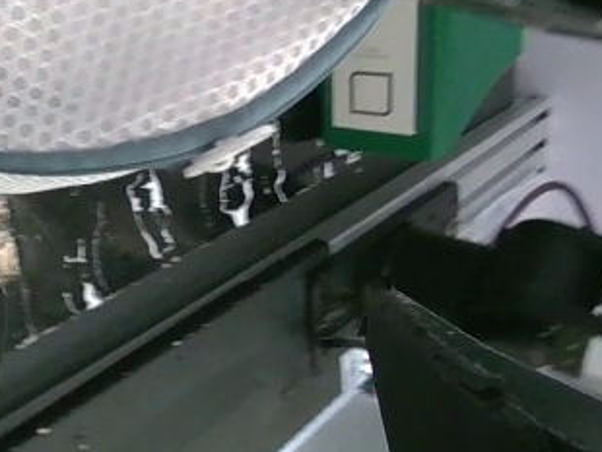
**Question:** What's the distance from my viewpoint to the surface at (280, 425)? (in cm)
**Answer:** 48.5

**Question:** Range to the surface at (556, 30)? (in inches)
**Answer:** 7.1

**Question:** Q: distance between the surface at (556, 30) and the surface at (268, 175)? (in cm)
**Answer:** 25.7

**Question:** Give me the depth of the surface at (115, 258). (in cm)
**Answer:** 34.2

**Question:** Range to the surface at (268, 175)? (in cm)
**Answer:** 42.6

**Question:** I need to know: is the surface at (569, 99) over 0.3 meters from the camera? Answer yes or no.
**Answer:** yes

